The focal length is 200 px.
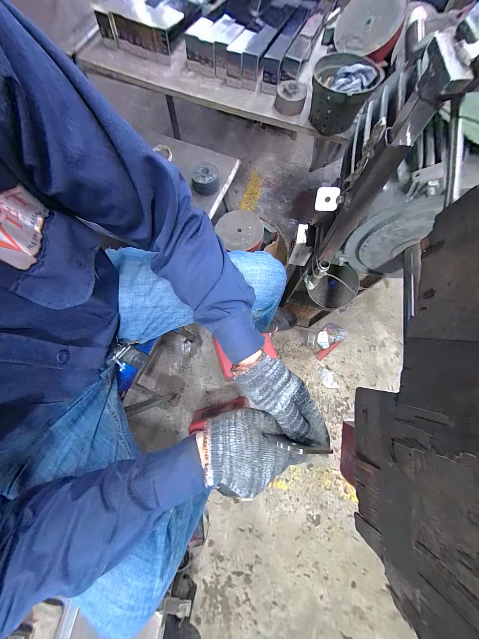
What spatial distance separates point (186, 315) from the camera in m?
0.399

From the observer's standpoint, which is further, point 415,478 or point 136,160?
point 136,160

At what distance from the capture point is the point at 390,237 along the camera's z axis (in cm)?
29.3

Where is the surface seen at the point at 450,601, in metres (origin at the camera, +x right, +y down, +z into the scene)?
(0.101, 0.136, 0.098)

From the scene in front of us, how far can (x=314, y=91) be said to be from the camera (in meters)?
0.567

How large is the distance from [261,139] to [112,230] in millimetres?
1856

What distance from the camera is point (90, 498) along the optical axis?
253 mm

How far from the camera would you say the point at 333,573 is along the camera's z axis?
0.877m

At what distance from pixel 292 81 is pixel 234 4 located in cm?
63.6

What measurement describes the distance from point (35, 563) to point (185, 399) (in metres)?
0.853

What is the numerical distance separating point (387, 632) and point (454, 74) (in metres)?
1.620

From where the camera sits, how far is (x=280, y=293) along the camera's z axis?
0.408 m

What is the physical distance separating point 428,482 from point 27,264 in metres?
0.348

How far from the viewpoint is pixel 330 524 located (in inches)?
36.01

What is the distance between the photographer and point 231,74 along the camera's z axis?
72.5 centimetres

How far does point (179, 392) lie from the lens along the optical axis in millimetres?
1054

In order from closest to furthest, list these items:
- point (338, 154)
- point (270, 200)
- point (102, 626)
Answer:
point (102, 626), point (338, 154), point (270, 200)

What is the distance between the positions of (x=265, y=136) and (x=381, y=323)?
1.585 meters

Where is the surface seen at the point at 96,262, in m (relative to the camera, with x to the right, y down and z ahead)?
(-0.184, -0.074, 0.263)

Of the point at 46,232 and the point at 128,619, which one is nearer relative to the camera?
the point at 46,232

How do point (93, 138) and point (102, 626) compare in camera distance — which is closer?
point (93, 138)

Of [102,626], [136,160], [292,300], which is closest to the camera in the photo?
[136,160]

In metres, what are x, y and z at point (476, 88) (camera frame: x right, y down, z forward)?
(0.167, -0.163, 0.144)
